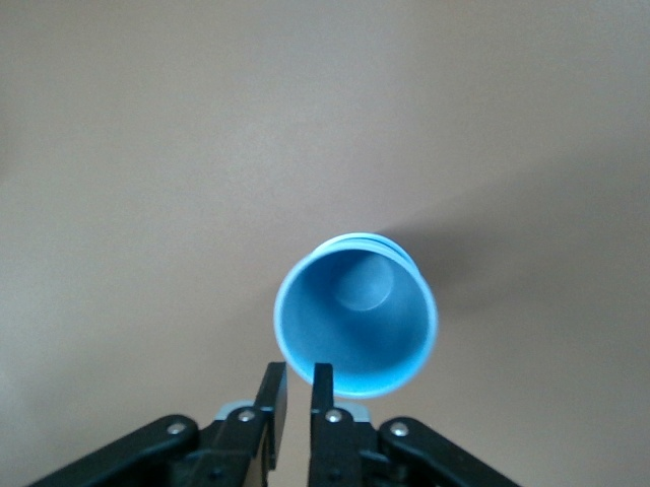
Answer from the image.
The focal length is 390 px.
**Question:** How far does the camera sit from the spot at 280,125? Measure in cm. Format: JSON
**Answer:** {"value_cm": 34}

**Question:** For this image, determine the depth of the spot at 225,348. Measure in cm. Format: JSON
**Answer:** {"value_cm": 37}

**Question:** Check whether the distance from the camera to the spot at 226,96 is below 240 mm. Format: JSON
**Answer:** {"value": false}

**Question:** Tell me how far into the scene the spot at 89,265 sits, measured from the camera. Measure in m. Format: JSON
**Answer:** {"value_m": 0.38}

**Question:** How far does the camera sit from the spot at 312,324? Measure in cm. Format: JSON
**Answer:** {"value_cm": 27}

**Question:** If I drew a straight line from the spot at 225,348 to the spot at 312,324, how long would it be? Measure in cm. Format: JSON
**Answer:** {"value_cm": 14}

